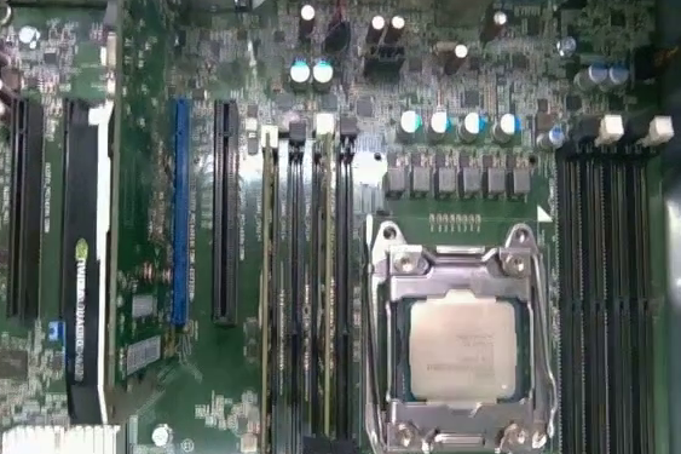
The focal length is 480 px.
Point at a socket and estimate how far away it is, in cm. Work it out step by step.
Pixel: (463, 342)
Edges: (459, 453), (461, 245)
Size in pixels = √((461 − 459)² + (453 − 245)²) = 208 px
Actual size ≈ 8.4 cm
Depth = focal length × actual size ÷ size in pixels = 480 × 8.4 ÷ 208 = 19.4 cm
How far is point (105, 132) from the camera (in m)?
0.129
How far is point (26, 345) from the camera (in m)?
0.194
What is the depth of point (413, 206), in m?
0.200
